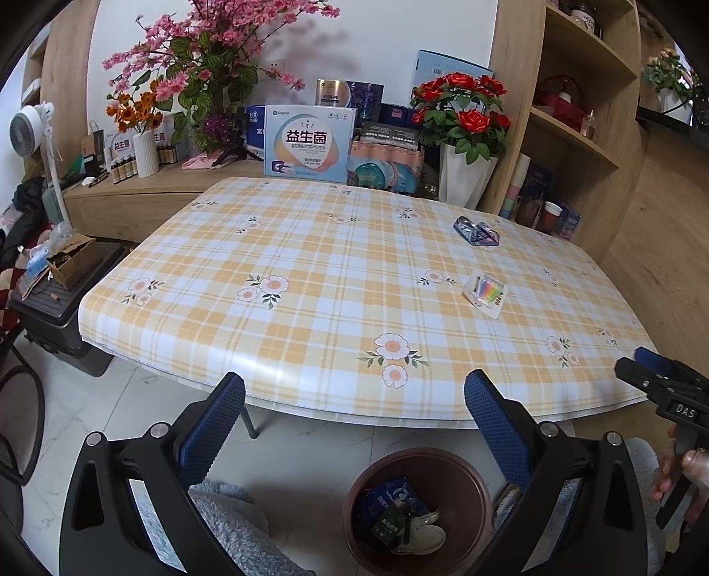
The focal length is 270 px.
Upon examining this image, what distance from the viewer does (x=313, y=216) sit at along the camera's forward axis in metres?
0.520

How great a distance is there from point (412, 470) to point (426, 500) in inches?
4.41

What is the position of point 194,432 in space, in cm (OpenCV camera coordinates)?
(-4.8, 4.2, 6.5)

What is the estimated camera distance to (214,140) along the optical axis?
83.5 cm

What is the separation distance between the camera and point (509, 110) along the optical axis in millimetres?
562

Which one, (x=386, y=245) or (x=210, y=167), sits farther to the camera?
(x=210, y=167)

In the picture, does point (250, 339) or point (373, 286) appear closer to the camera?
point (250, 339)

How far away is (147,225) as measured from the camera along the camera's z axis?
815 mm

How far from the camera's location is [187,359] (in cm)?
26.0

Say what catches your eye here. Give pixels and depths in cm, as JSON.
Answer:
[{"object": "box", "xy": [309, 144], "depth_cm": 71.7}, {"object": "tabletop", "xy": [310, 310], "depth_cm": 32.6}]

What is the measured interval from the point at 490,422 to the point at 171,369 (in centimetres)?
31.6

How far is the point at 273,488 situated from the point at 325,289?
0.540 meters

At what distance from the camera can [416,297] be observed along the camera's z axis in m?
0.372

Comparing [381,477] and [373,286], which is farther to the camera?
[381,477]

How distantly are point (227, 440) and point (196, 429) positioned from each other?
2.308 feet

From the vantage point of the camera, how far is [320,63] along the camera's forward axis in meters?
0.746

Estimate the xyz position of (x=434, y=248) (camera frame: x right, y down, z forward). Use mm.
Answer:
(149, -84, 482)

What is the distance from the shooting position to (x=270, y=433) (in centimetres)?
64.5
